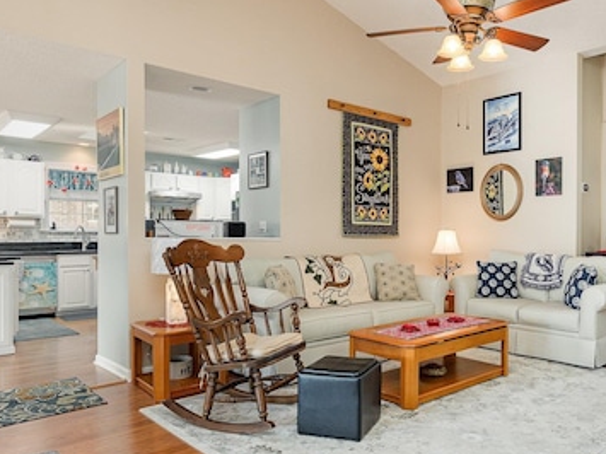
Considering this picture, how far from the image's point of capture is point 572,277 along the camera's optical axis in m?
4.49

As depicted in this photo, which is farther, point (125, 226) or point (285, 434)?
point (125, 226)

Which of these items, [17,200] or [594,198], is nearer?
[594,198]

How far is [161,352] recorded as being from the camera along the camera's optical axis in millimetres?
3754

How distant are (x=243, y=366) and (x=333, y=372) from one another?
59cm

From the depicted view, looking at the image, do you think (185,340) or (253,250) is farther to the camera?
(253,250)

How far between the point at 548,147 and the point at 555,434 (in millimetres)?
3630

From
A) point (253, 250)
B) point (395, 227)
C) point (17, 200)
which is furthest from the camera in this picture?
point (17, 200)

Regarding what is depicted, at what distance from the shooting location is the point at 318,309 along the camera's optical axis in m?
4.62

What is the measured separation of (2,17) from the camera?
13.0 feet

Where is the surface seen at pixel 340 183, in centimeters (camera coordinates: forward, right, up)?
(574, 44, 47)

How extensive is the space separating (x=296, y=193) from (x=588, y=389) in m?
3.23

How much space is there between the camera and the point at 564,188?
5.27 meters

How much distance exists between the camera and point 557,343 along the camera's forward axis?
4.24m

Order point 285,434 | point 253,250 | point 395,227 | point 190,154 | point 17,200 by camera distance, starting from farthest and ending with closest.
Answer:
1. point 190,154
2. point 17,200
3. point 395,227
4. point 253,250
5. point 285,434

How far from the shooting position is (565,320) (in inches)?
165

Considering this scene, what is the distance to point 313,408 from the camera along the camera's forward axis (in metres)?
2.89

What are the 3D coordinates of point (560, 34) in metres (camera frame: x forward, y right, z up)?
(4.99, 2.59, 1.94)

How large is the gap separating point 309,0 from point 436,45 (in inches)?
57.6

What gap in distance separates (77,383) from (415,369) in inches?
104

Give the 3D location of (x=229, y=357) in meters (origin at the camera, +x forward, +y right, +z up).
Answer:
(3.22, -0.42, -0.78)

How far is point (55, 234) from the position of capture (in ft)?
27.9

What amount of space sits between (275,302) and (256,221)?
5.67ft
